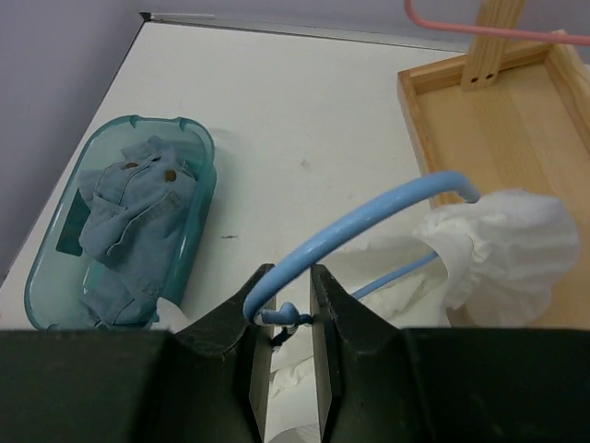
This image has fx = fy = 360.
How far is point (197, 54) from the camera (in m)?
0.744
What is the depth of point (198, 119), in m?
0.684
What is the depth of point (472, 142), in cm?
53.7
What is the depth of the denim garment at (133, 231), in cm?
51.8
